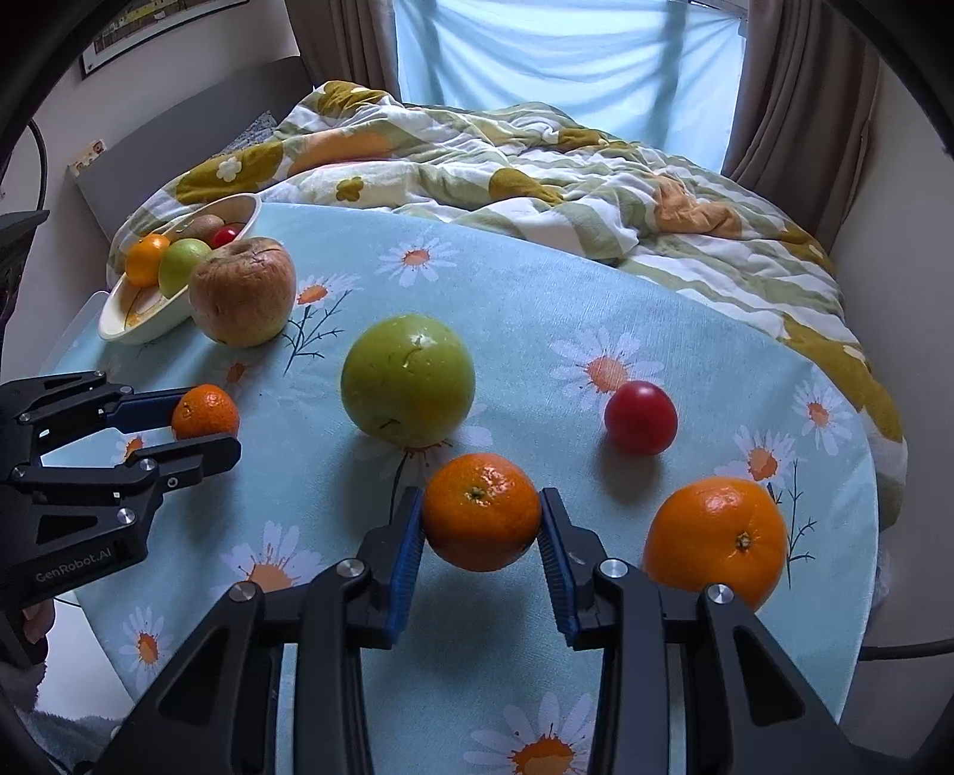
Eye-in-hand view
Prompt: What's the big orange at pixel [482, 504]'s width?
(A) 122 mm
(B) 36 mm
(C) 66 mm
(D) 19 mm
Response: (B)

